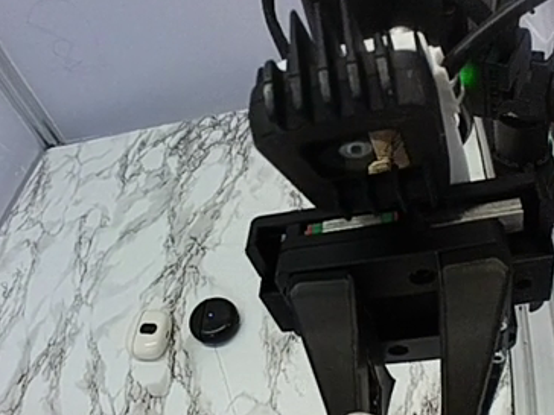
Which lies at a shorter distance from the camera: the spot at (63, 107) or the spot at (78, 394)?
The spot at (78, 394)
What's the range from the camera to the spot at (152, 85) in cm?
80.0 centimetres
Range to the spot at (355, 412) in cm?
13.2 centimetres
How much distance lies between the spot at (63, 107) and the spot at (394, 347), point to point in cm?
83.5 centimetres
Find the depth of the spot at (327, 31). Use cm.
9.0 centimetres
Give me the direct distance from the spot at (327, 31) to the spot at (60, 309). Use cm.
58.5 centimetres
